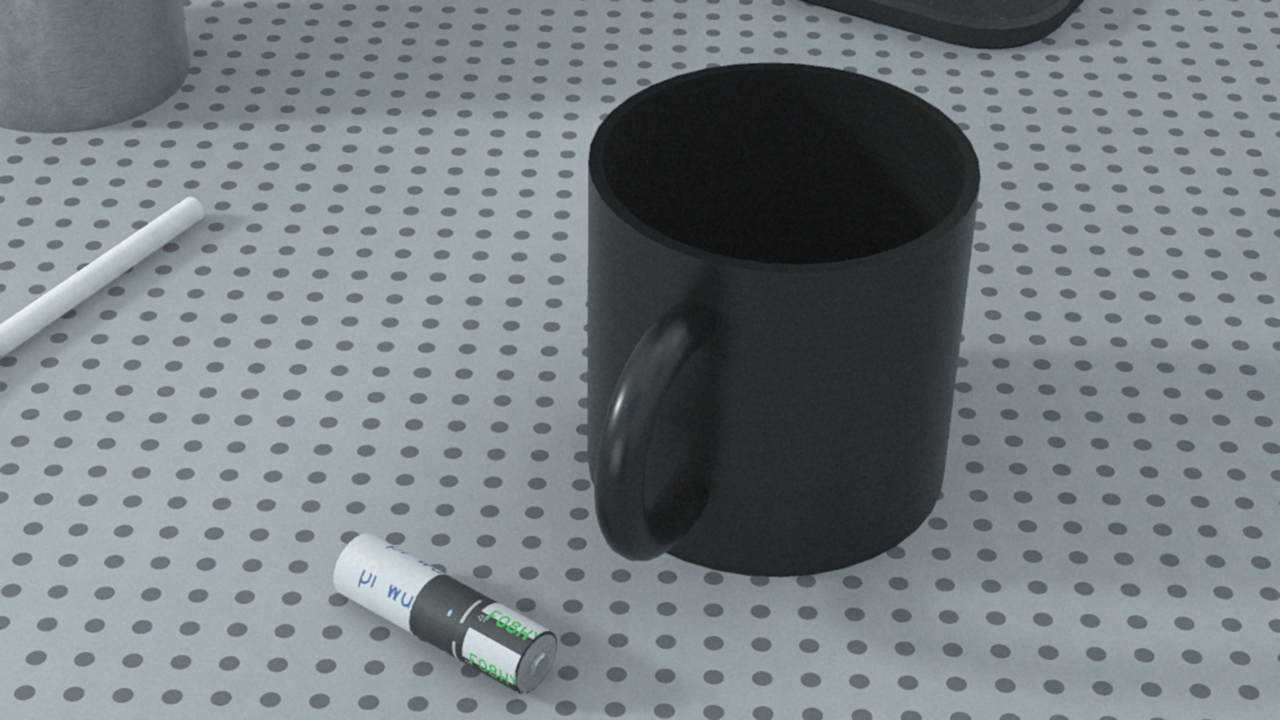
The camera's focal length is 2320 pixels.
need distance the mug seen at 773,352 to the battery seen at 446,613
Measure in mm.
86
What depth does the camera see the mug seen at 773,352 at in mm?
471
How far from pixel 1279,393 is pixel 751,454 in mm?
152
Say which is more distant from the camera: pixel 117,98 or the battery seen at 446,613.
pixel 117,98
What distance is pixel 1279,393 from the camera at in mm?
563
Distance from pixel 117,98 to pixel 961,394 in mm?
254
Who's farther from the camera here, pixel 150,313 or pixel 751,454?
pixel 150,313
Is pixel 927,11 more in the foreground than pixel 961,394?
no
